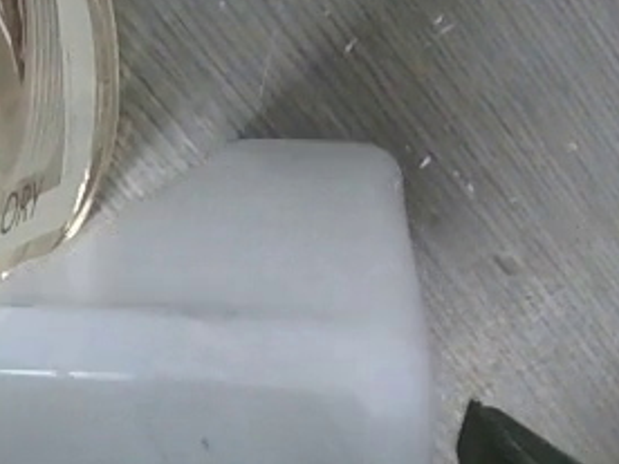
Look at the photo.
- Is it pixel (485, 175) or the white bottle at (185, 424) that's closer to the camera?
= white bottle at (185, 424)
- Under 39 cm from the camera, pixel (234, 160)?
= yep
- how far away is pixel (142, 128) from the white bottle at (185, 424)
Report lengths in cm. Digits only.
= 16.7
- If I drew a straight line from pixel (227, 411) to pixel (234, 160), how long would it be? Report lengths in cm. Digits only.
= 11.7
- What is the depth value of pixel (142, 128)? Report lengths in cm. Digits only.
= 23.1
